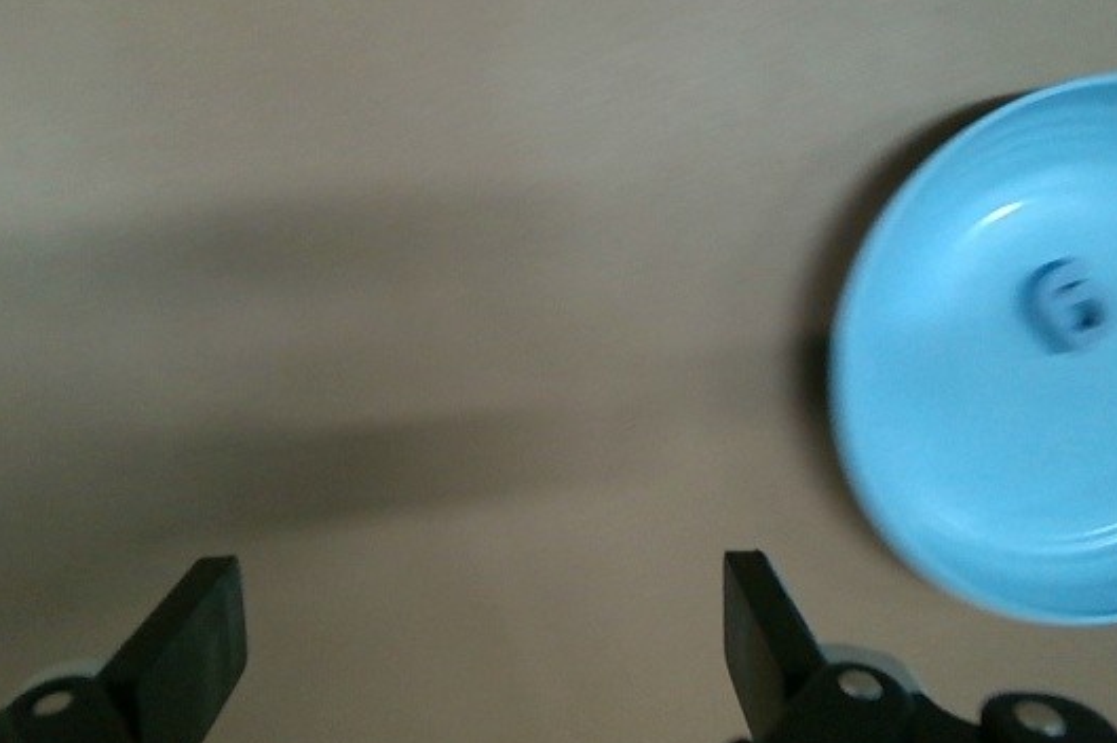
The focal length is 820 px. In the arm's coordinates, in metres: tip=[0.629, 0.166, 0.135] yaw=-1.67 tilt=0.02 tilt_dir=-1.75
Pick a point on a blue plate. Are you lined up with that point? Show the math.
Blue plate: pixel (1020, 368)
Spot straight below the gripper: (499, 385)
Offset right in the image ≈ 0.197 m
Offset up in the image ≈ 0.002 m
Image right, in the arm's axes = (cos(yaw), sin(yaw)) = (cos(-1.67), sin(-1.67)) = (-0.099, -0.995)
Image up, in the arm's axes = (-sin(yaw), cos(yaw)) = (0.995, -0.099)
Move = offset right × image right + offset up × image up = 0.197 × (-0.099, -0.995) + 0.002 × (0.995, -0.099) = (-0.018, -0.196) m
Goal = tip + move = (0.629, 0.166) + (-0.018, -0.196) = (0.611, -0.030) m
Length of the move = √((-0.018)² + (-0.196)²) = 0.197 m
Lined up (within 0.02 m)? 0.197 ≥ 0.02, so no
